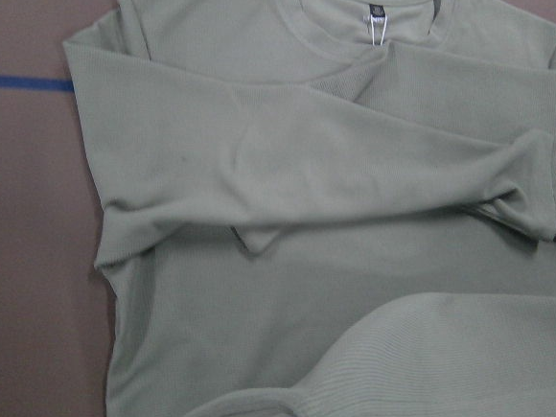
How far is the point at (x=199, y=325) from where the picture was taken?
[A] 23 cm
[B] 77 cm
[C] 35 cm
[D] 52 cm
[C] 35 cm
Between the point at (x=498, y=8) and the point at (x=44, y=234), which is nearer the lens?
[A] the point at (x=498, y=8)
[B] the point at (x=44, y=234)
[B] the point at (x=44, y=234)
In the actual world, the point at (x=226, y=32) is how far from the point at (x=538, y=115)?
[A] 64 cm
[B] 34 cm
[B] 34 cm
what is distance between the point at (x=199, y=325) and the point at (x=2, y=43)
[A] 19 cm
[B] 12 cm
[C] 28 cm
[C] 28 cm
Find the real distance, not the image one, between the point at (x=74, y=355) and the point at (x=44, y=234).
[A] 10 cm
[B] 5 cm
[A] 10 cm
